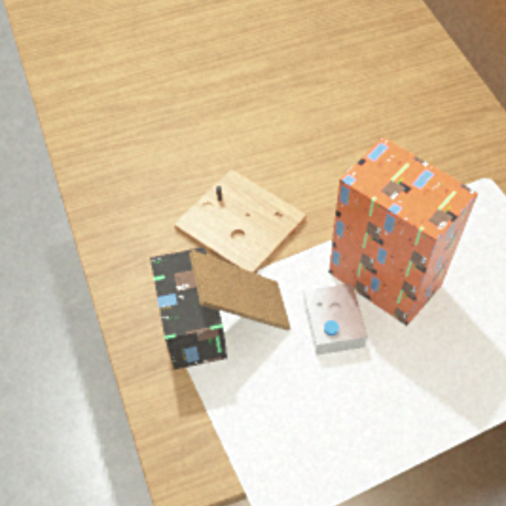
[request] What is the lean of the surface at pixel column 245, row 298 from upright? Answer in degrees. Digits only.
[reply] 45
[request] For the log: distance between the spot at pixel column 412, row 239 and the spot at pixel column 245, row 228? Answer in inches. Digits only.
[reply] 12.3
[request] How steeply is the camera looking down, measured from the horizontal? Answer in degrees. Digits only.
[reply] 55
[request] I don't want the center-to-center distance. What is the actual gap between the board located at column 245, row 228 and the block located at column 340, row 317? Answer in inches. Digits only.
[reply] 3.4
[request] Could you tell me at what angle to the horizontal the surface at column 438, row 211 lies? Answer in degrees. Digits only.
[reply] 0
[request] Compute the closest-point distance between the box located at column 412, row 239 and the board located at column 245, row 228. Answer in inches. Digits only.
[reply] 3.4
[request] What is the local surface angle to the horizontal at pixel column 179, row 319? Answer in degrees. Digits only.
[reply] 0
